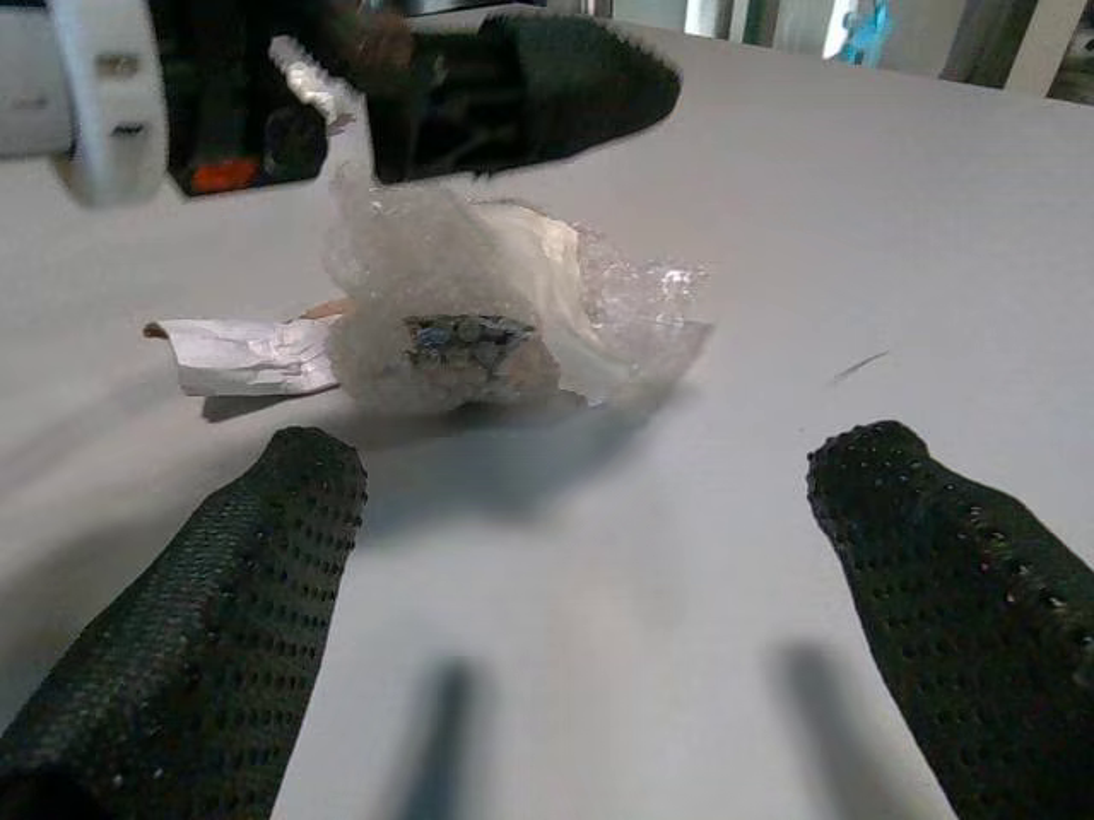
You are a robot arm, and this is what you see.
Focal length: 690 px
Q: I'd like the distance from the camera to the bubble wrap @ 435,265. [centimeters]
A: 19.7 centimeters
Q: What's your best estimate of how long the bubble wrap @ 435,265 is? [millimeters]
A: 121 millimeters
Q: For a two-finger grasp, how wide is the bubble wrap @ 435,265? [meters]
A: 0.062 meters
